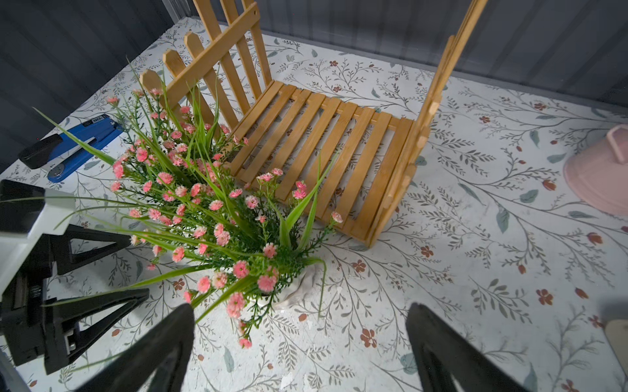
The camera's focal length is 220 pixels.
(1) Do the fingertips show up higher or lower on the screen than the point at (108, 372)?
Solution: higher
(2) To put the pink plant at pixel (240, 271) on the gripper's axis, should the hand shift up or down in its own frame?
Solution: down
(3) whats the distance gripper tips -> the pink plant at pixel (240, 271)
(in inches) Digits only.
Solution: 2.8
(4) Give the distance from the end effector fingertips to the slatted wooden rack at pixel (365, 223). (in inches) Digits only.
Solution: 8.6
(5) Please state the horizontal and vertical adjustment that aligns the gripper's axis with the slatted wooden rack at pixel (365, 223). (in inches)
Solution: right 3.0 and down 3.1
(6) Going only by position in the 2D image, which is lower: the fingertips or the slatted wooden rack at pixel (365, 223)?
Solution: the fingertips
